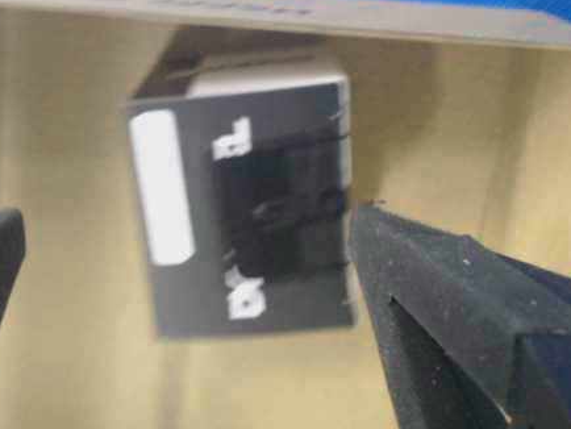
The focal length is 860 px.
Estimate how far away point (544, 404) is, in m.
0.086
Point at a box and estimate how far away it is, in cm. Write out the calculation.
Position in the image: (240, 136)
Edges: (139, 201), (349, 184)
Apparent size = sqrt((349 - 139)^2 + (201 - 184)^2) = 211 px
True size: about 4.7 cm
Distance from the camera = focal length * true size / apparent size = 860 * 4.7 / 211 = 19.2 cm
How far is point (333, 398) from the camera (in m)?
0.264
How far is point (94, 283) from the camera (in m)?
0.260
